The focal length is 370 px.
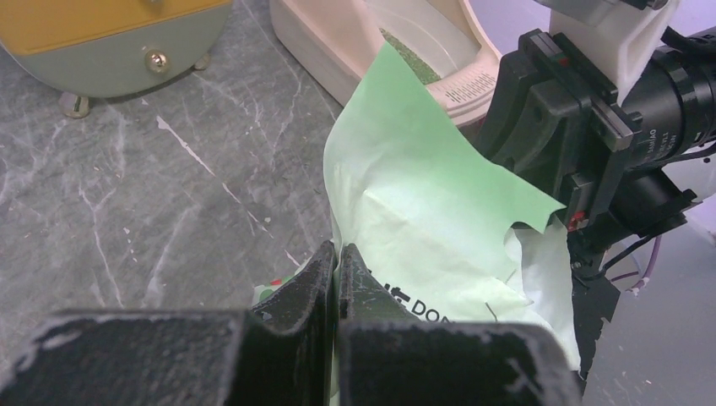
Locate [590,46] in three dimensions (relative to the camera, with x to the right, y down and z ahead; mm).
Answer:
(103, -70, 159)

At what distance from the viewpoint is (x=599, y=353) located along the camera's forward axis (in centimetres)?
43.7

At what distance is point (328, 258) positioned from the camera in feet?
0.394

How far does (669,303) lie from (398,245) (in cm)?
59.3

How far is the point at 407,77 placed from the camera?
0.485 ft

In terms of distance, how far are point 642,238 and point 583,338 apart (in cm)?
16.2

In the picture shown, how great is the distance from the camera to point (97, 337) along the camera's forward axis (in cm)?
3.3

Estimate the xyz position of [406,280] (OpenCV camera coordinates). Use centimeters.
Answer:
(2.3, 3.5, 16.9)

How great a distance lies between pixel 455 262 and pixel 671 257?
2.125 feet

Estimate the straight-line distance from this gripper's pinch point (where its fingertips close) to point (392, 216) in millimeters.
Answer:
27

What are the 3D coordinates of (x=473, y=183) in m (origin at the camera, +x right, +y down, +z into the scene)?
(0.056, -0.011, 0.176)

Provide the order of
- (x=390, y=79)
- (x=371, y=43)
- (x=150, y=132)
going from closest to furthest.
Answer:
(x=390, y=79) < (x=150, y=132) < (x=371, y=43)

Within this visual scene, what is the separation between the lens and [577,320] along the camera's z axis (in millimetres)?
454

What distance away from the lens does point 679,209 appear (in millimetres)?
420

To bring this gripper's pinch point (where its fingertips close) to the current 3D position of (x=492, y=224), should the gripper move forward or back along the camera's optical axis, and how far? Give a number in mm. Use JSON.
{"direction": "forward", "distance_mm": 29}

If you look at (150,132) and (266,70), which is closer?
(150,132)

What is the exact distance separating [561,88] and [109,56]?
37.8 cm

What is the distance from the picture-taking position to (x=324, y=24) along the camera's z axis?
454mm

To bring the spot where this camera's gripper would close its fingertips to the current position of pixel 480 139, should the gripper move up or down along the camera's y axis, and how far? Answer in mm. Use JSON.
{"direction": "up", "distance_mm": 56}

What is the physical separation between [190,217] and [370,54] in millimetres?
272

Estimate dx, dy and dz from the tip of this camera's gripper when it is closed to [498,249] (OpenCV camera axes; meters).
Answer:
(0.075, 0.004, 0.029)

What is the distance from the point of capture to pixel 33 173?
0.330 m

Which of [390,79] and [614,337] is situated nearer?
[390,79]

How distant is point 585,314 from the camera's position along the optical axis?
1.524ft

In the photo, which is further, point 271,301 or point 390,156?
point 390,156

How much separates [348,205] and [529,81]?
10.9 cm

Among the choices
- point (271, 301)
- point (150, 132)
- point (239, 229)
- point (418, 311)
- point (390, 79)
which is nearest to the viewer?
point (271, 301)
